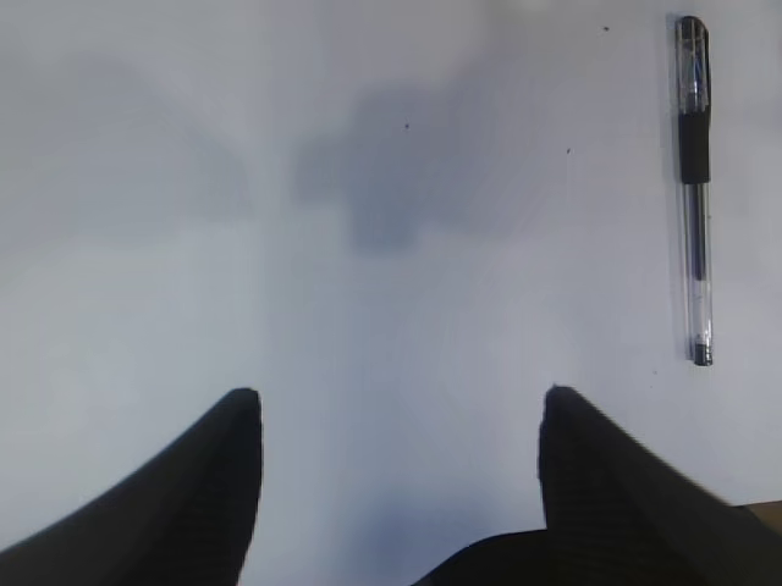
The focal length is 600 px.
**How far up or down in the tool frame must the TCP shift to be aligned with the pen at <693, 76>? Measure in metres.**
0.059 m up

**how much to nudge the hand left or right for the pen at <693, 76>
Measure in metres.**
0.123 m right

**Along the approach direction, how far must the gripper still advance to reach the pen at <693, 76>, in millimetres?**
165 mm

